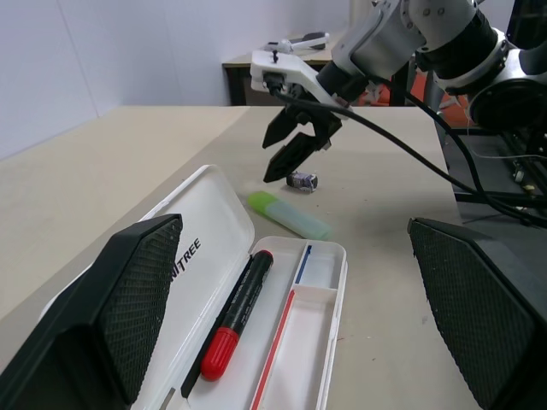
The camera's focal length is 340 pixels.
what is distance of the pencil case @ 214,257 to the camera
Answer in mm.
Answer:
280 mm
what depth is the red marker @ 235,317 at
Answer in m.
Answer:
0.245 m
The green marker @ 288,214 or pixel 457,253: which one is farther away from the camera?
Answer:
the green marker @ 288,214
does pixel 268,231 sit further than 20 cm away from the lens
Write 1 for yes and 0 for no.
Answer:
1
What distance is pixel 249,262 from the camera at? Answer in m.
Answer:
0.300 m
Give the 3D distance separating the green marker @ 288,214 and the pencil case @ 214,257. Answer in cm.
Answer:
11.8 cm
